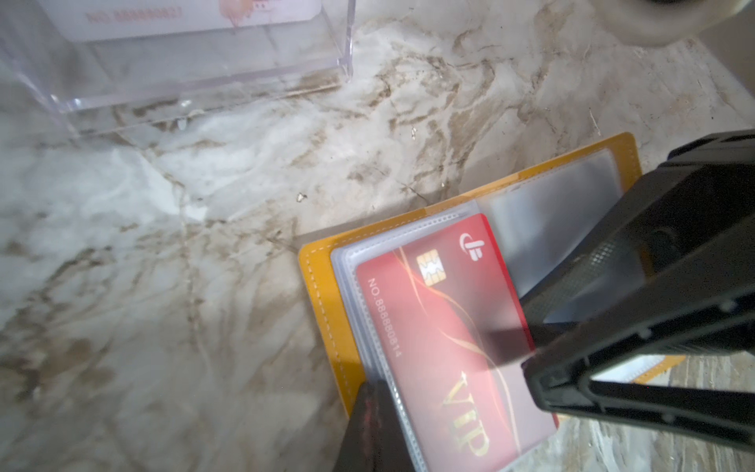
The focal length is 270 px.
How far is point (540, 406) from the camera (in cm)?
8.3
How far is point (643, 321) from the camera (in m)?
0.066
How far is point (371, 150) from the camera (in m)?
0.121
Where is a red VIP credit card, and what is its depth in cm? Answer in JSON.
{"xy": [439, 292], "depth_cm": 9.6}
